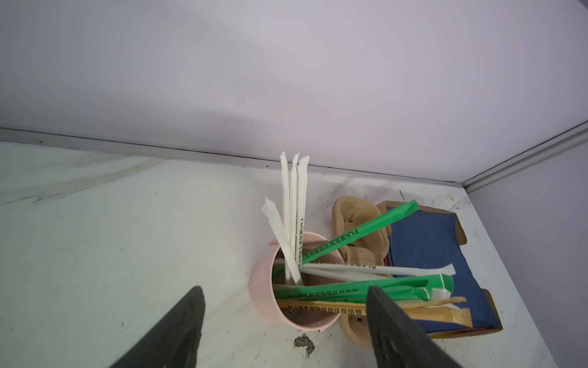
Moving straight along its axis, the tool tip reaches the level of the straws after 11.8 cm.
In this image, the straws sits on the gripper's right.
